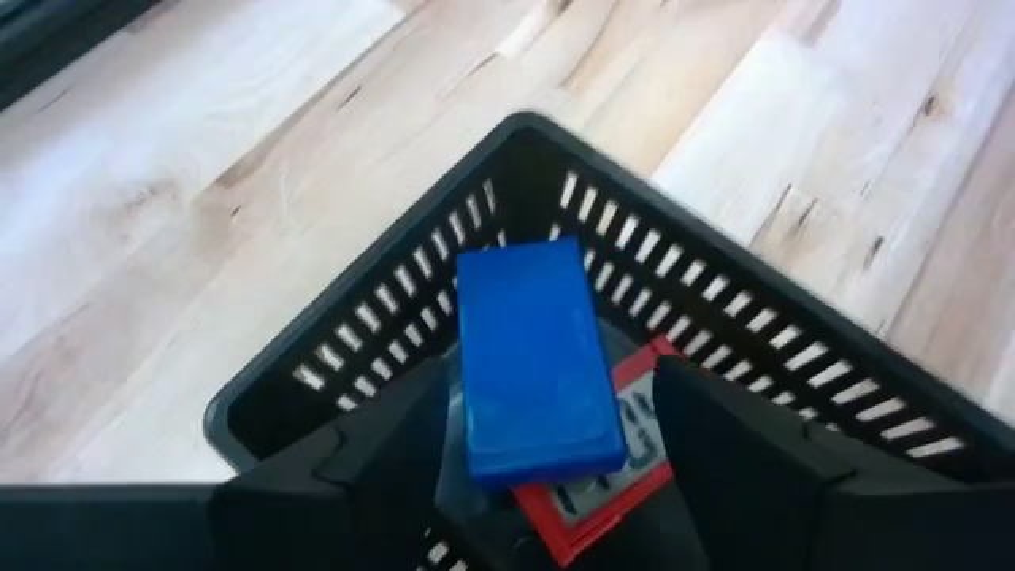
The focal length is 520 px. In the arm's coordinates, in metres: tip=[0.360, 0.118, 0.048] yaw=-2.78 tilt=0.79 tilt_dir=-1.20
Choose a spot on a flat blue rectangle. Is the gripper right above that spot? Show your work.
Flat blue rectangle: pixel (532, 378)
Spot straight below the gripper: (555, 393)
Offset right in the image ≈ -0.006 m
Offset up in the image ≈ 0.004 m
Image right, in the arm's axes = (cos(yaw), sin(yaw)) = (cos(-2.78), sin(-2.78)) = (-0.935, -0.354)
Image up, in the arm's axes = (-sin(yaw), cos(yaw)) = (0.354, -0.935)
Move = offset right · image right + offset up · image up = -0.006 · (-0.935, -0.354) + 0.004 · (0.354, -0.935) = (0.007, -0.002) m
Goal = tip + move = (0.360, 0.118) + (0.007, -0.002) = (0.367, 0.116) m
Length of the move = √(0.007² + (-0.002)²) = 0.007 m
Lined up (within 0.02 m)? 0.007 < 0.02, so yes
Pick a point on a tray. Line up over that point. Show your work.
Tray: pixel (343, 373)
Spot straight below the gripper: (555, 393)
Offset right in the image ≈ -0.055 m
Offset up in the image ≈ 0.009 m
Image right, in the arm's axes = (cos(yaw), sin(yaw)) = (cos(-2.78), sin(-2.78)) = (-0.935, -0.354)
Image up, in the arm's axes = (-sin(yaw), cos(yaw)) = (0.354, -0.935)
Move = offset right · image right + offset up · image up = -0.055 · (-0.935, -0.354) + 0.009 · (0.354, -0.935) = (0.055, 0.011) m
Goal = tip + move = (0.360, 0.118) + (0.055, 0.011) = (0.415, 0.129) m
Length of the move = √(0.055² + 0.011²) = 0.056 m
Lined up already (within 0.02 m)? 0.056 ≥ 0.02, so no
